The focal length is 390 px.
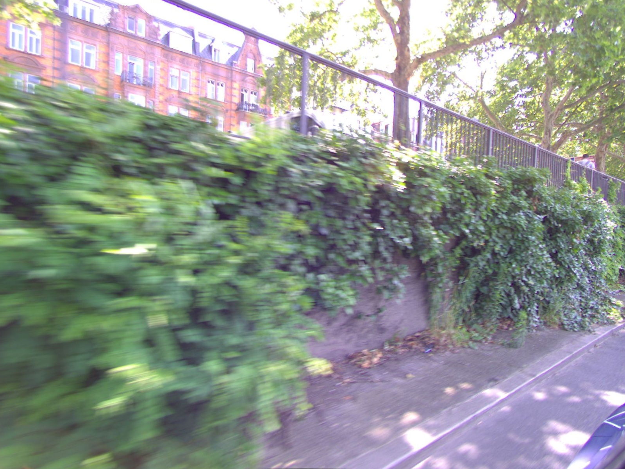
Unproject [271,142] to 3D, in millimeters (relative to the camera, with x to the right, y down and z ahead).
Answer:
(-296, -643, 2786)

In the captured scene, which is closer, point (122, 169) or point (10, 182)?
point (10, 182)

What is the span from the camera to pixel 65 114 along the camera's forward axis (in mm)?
2025

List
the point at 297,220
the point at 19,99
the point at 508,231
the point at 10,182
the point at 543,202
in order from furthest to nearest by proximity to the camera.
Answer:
the point at 543,202
the point at 508,231
the point at 297,220
the point at 19,99
the point at 10,182

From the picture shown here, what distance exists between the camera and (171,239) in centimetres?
200

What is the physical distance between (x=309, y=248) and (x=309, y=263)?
201 millimetres

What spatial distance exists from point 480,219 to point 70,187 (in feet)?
14.2

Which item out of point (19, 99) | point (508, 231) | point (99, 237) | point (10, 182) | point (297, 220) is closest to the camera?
point (99, 237)

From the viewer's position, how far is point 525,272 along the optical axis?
5.59m

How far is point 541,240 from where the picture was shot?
20.8 feet

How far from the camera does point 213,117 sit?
2655mm

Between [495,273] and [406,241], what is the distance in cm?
226

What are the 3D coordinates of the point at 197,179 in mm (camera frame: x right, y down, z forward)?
(-762, -347, 2552)

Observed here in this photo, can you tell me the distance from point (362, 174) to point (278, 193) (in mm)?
736

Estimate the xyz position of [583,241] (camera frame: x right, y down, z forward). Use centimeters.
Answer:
(437, 11, 634)

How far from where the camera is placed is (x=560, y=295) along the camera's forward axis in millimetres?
6098

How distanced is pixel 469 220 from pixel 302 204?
2.54 meters

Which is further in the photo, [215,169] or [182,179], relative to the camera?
[215,169]

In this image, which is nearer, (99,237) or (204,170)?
(99,237)

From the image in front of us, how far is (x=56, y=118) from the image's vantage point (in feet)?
6.80

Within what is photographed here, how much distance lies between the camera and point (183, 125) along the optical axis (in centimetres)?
269

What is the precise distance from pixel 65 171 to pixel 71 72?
468mm

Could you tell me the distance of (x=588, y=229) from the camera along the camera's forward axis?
7.37m
